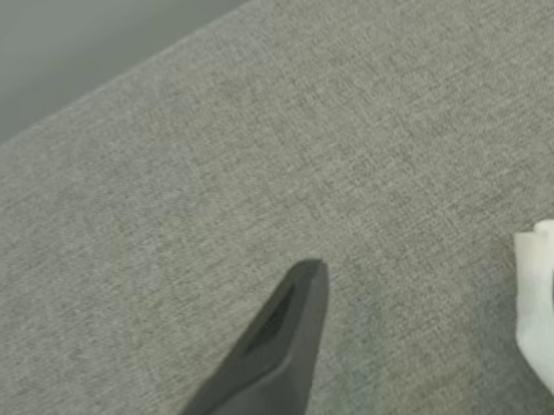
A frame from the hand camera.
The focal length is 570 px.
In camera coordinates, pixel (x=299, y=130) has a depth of 156 mm.
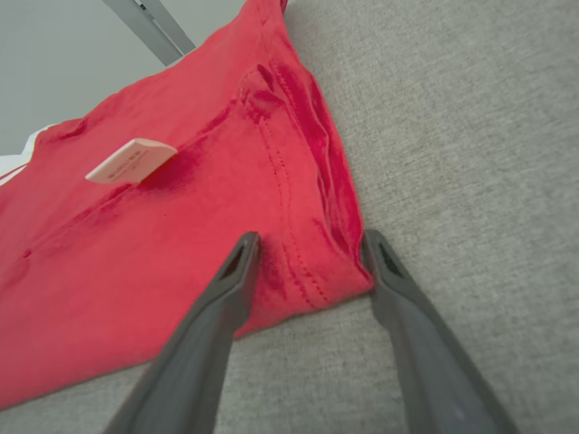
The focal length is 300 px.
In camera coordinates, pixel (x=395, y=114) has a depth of 116 mm.
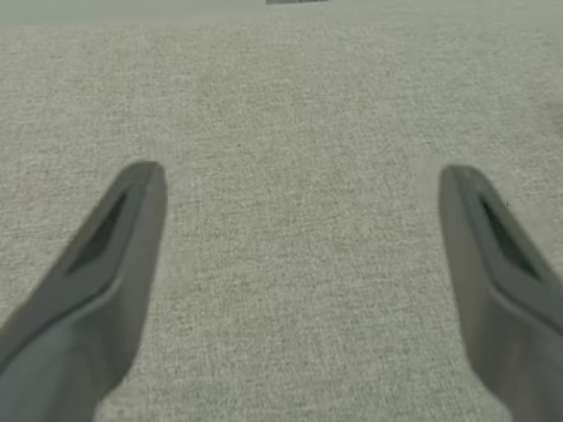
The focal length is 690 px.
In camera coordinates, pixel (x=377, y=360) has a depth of 223 mm.
